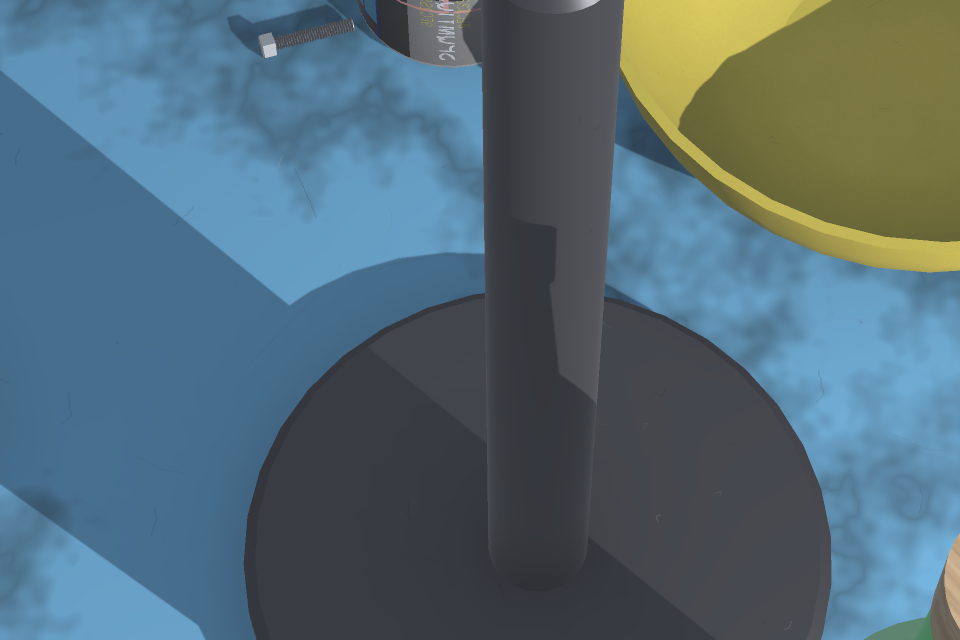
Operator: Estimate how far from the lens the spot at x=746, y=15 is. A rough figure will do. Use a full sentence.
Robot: The estimated depth of the spot at x=746, y=15 from the camera is 77cm.
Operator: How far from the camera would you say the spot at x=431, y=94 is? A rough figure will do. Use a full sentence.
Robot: The spot at x=431, y=94 lies at roughly 77cm from the camera.
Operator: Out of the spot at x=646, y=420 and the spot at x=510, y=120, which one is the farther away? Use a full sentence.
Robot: In terms of distance to the camera, between the spot at x=646, y=420 and the spot at x=510, y=120 the larger belongs to the spot at x=646, y=420.
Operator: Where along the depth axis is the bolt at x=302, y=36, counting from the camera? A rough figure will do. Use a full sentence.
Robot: In this image, the depth of the bolt at x=302, y=36 is roughly 77cm.
